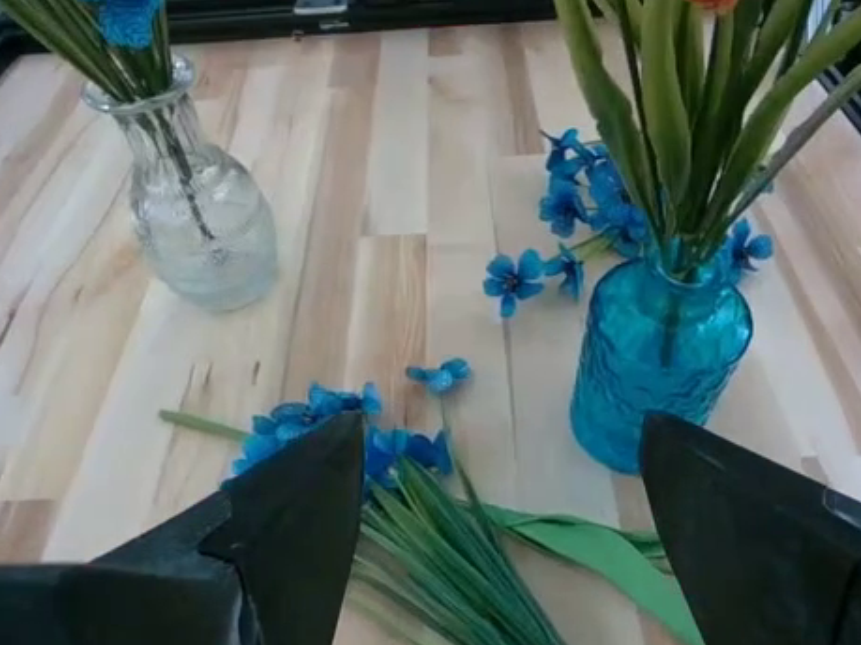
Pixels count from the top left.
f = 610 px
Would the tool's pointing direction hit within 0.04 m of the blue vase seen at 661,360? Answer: no
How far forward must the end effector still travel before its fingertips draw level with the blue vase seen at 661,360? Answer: About 11.3 cm, forward only.
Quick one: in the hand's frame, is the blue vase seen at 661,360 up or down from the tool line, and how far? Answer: The gripper should go 3.0 cm down.
